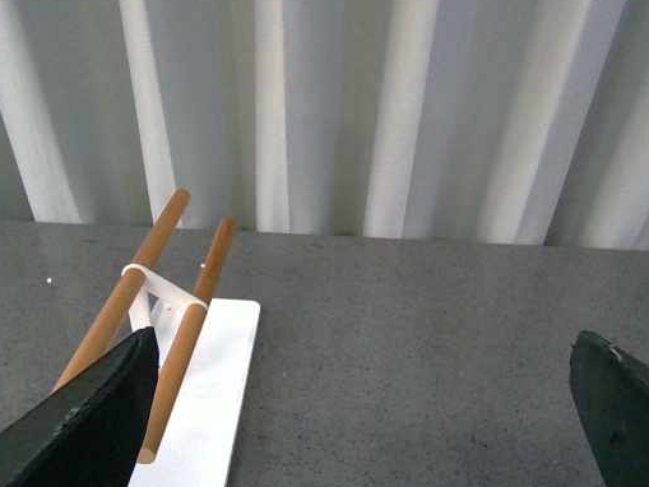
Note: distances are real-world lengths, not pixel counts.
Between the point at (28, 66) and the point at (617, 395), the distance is 638 mm.
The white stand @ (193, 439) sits 399 mm from the camera.
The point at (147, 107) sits 578 mm from the camera.
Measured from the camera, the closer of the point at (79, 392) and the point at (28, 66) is the point at (79, 392).
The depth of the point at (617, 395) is 86 mm.
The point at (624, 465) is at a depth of 85 mm.
